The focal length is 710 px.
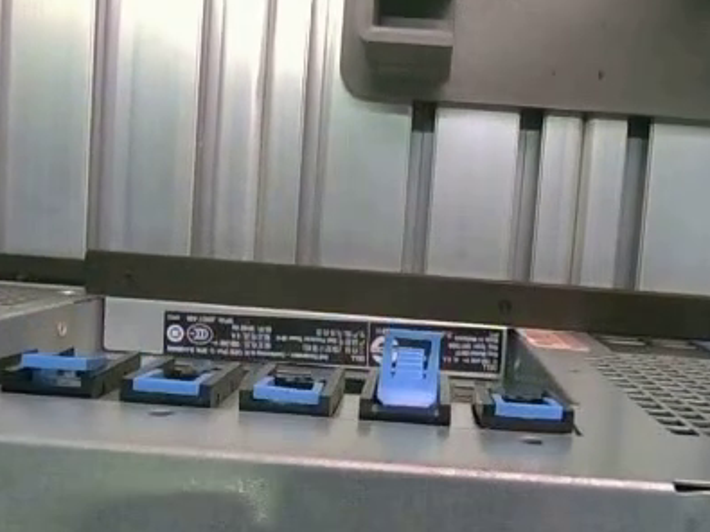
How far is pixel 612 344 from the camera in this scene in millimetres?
221

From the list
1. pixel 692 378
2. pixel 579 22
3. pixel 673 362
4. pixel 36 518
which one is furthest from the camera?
pixel 579 22

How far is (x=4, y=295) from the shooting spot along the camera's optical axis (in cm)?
24.2

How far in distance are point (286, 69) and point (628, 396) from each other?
0.582 feet

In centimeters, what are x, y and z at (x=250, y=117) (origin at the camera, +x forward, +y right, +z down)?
(26.9, -3.8, -5.5)

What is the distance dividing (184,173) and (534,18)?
141 mm

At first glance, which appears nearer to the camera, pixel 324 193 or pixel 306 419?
pixel 306 419

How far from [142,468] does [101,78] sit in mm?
207

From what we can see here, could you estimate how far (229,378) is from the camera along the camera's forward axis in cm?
13.6

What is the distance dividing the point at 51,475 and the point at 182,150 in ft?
0.61

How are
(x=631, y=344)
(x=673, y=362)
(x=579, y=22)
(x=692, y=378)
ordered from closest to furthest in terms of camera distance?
(x=692, y=378), (x=673, y=362), (x=631, y=344), (x=579, y=22)

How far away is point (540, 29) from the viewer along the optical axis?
25.2 centimetres

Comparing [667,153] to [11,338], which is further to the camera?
[667,153]

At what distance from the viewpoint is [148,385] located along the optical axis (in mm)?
124

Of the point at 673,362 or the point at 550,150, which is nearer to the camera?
the point at 673,362

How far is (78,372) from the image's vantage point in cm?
12.6

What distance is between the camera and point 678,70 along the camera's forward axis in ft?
0.81

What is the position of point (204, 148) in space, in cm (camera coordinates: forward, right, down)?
(27.1, -5.5, -4.4)

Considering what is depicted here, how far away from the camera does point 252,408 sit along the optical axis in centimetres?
12.1

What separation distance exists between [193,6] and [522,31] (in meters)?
0.12

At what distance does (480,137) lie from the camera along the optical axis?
0.26 metres

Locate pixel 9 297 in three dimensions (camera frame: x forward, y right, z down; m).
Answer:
(0.243, -0.113, 0.011)
